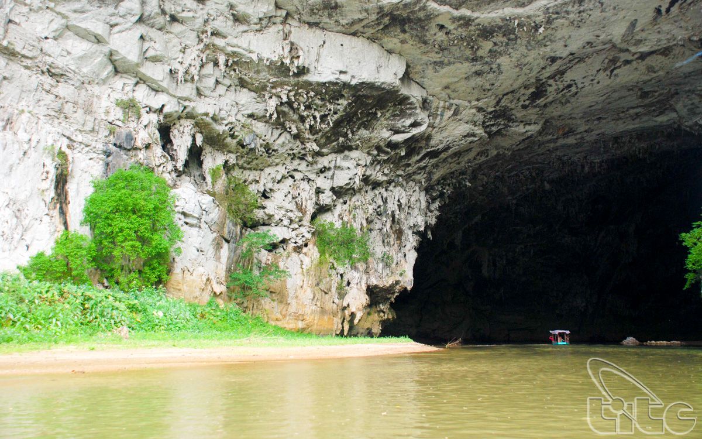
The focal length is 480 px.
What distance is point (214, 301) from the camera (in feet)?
62.7

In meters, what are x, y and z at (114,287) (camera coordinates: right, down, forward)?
(-8.11, 2.32, 16.33)

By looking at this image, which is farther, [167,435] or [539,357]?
[539,357]

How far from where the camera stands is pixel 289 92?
2189 centimetres

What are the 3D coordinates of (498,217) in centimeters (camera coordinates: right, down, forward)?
(1124, -16, 3631)

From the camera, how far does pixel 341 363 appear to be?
481 inches

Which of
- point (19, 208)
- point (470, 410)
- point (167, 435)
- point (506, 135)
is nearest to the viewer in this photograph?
point (167, 435)

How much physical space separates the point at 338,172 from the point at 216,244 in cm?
763

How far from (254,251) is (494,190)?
18243mm

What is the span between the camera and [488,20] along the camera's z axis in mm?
19844

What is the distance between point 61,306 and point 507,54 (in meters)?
19.9

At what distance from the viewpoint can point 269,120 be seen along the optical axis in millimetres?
22562

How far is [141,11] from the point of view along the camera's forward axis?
18.9 meters

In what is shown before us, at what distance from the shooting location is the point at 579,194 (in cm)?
3459

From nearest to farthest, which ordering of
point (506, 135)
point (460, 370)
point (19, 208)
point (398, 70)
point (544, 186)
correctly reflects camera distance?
point (460, 370)
point (19, 208)
point (398, 70)
point (506, 135)
point (544, 186)

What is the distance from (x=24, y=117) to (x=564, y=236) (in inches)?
1428

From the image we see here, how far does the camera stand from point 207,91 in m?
20.9

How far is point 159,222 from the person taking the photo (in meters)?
17.5

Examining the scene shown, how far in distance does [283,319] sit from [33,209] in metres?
10.9

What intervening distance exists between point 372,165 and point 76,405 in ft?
70.3

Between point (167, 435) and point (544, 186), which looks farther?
point (544, 186)

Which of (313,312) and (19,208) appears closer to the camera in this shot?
(19,208)

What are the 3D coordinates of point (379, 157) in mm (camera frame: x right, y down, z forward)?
(1532, -3332, 25656)
